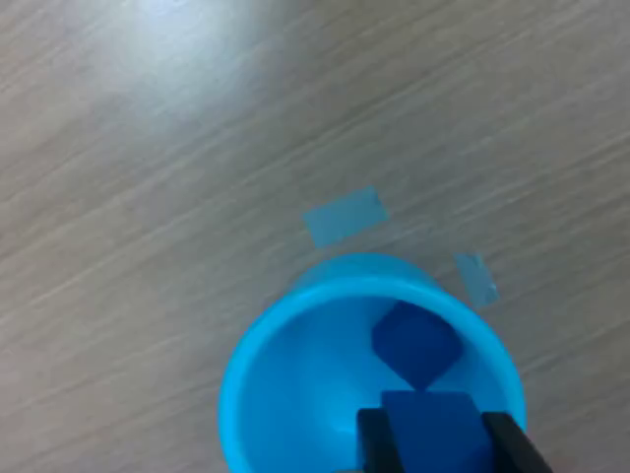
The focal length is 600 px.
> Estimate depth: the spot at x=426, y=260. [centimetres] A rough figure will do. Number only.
26
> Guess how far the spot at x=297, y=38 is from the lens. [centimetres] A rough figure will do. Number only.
24
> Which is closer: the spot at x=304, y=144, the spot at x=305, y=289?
spot at x=305, y=289
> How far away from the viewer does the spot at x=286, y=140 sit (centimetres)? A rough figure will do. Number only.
25
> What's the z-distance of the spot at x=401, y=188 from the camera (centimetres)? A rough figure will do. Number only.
25
